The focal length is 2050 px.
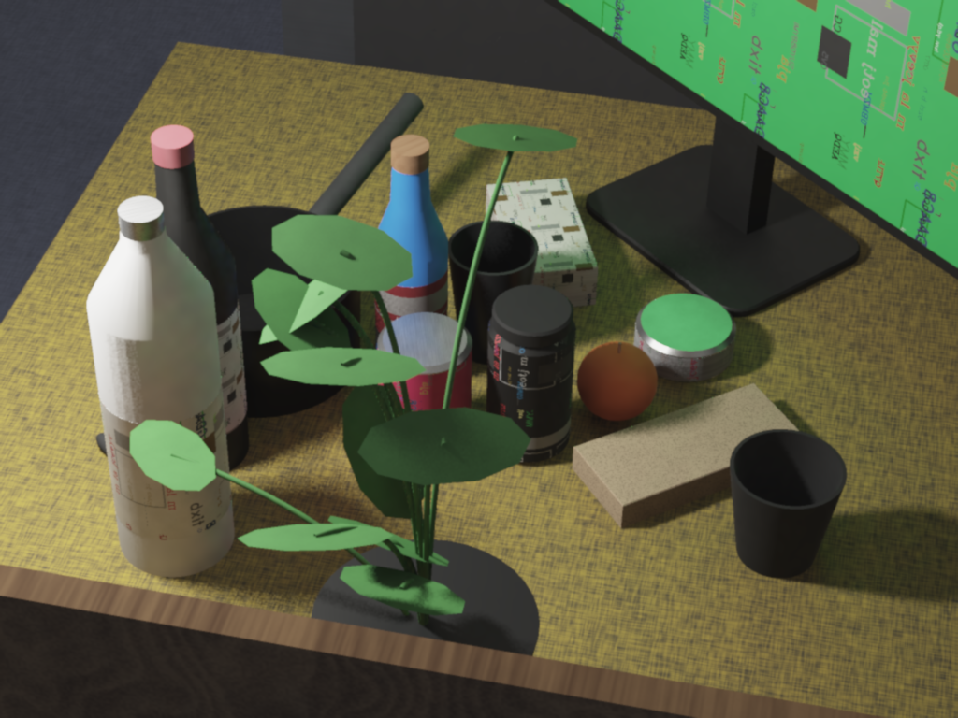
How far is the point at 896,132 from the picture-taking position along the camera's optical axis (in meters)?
1.639

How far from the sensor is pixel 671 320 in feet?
5.691

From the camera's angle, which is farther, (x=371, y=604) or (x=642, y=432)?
(x=642, y=432)

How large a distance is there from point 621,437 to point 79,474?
434mm

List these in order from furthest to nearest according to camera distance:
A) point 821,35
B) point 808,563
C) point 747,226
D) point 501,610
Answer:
point 747,226 → point 821,35 → point 808,563 → point 501,610

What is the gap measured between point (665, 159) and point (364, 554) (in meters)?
0.713

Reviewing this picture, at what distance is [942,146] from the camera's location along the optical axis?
1.602 m

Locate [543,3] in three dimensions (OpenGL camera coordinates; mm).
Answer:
(98, 543, -3118)

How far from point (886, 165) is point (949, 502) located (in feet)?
0.912

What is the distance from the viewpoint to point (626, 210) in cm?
189.6

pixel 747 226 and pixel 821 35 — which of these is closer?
pixel 821 35

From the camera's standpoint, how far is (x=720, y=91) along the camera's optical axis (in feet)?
5.916

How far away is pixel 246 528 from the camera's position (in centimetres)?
158.6

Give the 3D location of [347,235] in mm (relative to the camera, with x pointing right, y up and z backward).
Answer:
(-76, 72, -1190)

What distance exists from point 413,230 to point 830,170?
37.1 cm

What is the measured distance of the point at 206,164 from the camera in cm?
196.1

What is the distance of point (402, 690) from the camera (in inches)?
38.89

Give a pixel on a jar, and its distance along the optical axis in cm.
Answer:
(532, 366), 157.4 cm
